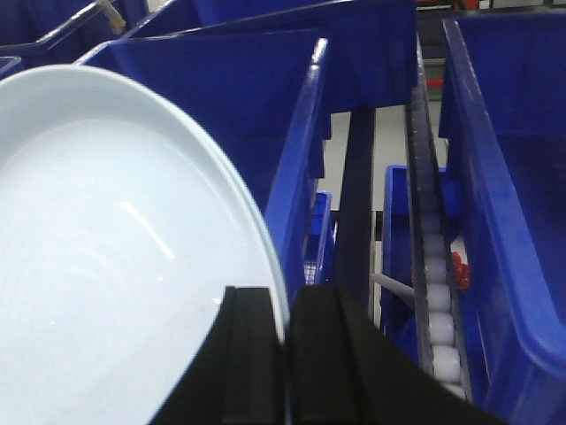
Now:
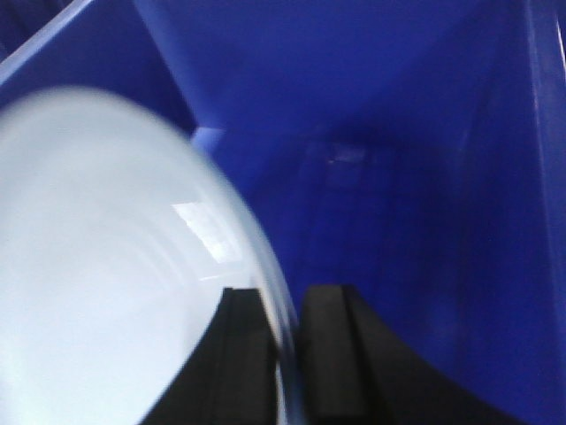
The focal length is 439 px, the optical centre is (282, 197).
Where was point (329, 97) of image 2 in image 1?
[237, 101]
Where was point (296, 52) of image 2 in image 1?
[213, 73]
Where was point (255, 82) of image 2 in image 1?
[190, 96]
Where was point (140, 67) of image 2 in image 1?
hidden
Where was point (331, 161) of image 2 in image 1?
[244, 145]
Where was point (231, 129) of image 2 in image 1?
hidden
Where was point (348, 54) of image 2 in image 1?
[243, 72]
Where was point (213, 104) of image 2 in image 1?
hidden
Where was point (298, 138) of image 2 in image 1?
[222, 133]
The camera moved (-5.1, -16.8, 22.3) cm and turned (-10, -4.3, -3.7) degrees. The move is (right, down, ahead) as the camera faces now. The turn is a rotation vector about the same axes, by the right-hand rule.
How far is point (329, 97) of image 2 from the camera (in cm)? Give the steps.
Same point in image 1: (237, 101)
Lens distortion: small
Without the rotation = (237, 101) rotated by (10, 4.3, 3.7) degrees = (278, 15)
Parallax in y = 15 - 97 = -82 px
Pixels from centre = 15 - 197 = -182 px
Depth = (focal length · move down - pixels from centre · move ahead) / parallax = (439 · (-16.8) - (-182) · 22.3) / (-82) = (-7375.2 - (-4058.6)) / (-82) = -3316.6 / (-82) = 40.4 cm
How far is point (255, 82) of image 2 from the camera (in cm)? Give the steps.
Same point in image 1: (190, 96)
Lens distortion: small
Without the rotation = (190, 96) rotated by (10, 4.3, 3.7) degrees = (229, 8)
Parallax in y = 8 - 82 = -74 px
Pixels from centre = 8 - 197 = -189 px
Depth = (focal length · move down - pixels from centre · move ahead) / parallax = (439 · (-16.8) - (-189) · 22.3) / (-74) = (-7375.2 - (-4214.7)) / (-74) = -3160.5 / (-74) = 42.7 cm
